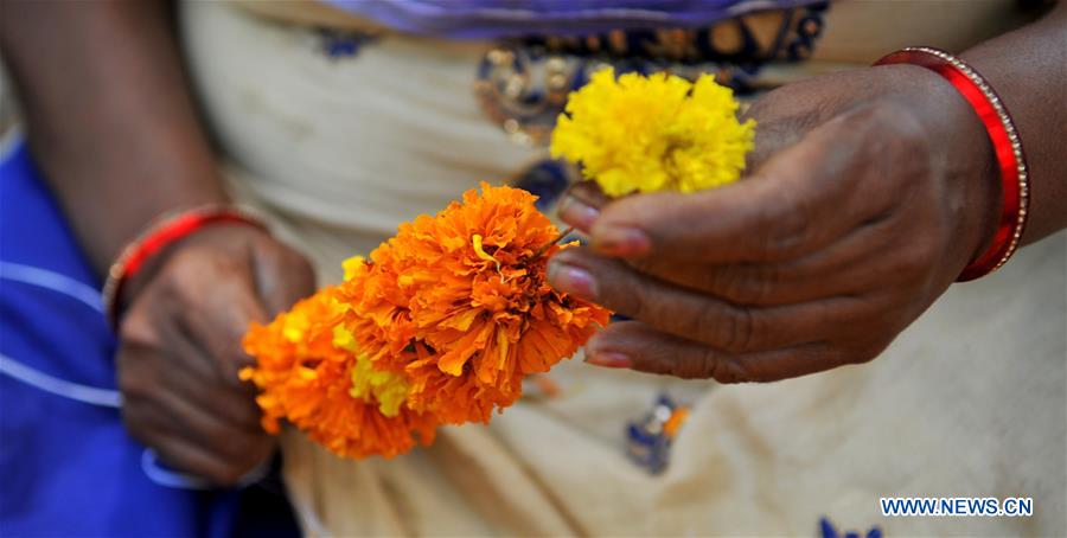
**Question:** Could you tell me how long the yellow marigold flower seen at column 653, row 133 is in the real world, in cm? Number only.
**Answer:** 5.9

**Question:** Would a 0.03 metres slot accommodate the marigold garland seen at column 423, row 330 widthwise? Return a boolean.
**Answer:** false

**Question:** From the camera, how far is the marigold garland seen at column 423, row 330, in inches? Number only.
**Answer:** 17.7

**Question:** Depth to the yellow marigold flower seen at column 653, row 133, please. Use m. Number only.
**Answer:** 0.407

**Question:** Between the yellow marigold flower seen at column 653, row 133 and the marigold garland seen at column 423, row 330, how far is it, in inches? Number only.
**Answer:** 4.0

